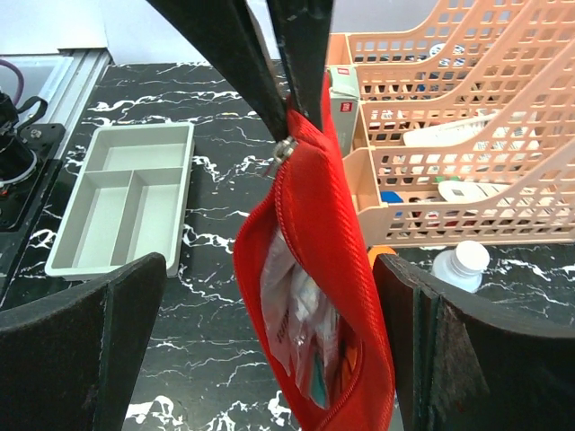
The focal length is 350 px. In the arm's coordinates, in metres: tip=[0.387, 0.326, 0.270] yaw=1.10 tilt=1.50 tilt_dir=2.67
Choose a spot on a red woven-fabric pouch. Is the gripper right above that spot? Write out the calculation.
Red woven-fabric pouch: at (308, 201)
Spot straight below the gripper: (268, 258)
Gap right in the picture: about 0.013 m
Gap up in the picture: about -0.010 m (measured in the arm's xy plane; from this camera angle, the point appears above the landing spot)
Picture right, in the arm's axes = (cos(yaw), sin(yaw)) = (cos(1.10), sin(1.10)) = (0.454, 0.891)
Picture up, in the arm's axes = (-sin(yaw), cos(yaw)) = (-0.891, 0.454)
Move = gap right * picture right + gap up * picture up = 0.013 * (0.454, 0.891) + (-0.010) * (-0.891, 0.454) = (0.015, 0.007) m
Goal = tip + move = (0.387, 0.326) + (0.015, 0.007) = (0.402, 0.333) m
Length of the move = sqrt(0.015^2 + 0.007^2) = 0.017 m
Lined up (within 0.02 m)? 0.017 < 0.02, so yes
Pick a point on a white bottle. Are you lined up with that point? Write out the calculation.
White bottle: at (460, 267)
Spot straight below the gripper: (268, 258)
Gap right in the picture: about 0.166 m
Gap up in the picture: about 0.073 m (measured in the arm's xy plane; from this camera angle, the point appears below the landing spot)
Picture right, in the arm's axes = (cos(yaw), sin(yaw)) = (cos(1.10), sin(1.10)) = (0.454, 0.891)
Picture up, in the arm's axes = (-sin(yaw), cos(yaw)) = (-0.891, 0.454)
Move = gap right * picture right + gap up * picture up = 0.166 * (0.454, 0.891) + 0.073 * (-0.891, 0.454) = (0.010, 0.181) m
Goal = tip + move = (0.387, 0.326) + (0.010, 0.181) = (0.397, 0.507) m
Length of the move = sqrt(0.010^2 + 0.181^2) = 0.181 m
Lined up (within 0.02 m)? 0.181 >= 0.02, so no
